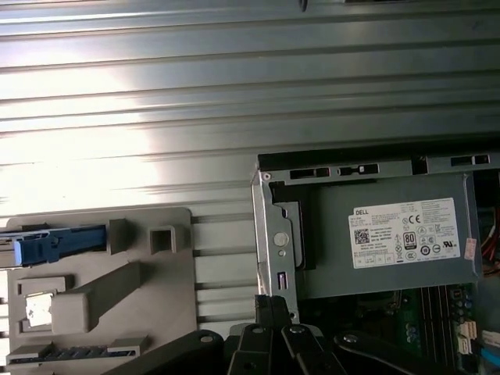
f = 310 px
Which side of the power supply located at (391,243) needs a block so the disk located at (58,244) can't slide sideways into it, right or left, from the camera's view?
=> Left.
If this photo were cropped to just its left half, would most of the grey fixture tray located at (117,313) survive the crop?
=> Yes.
In the camera view, does sliding the disk located at (58,244) toward the power supply located at (391,243) mean moving it left or right?
=> Right.
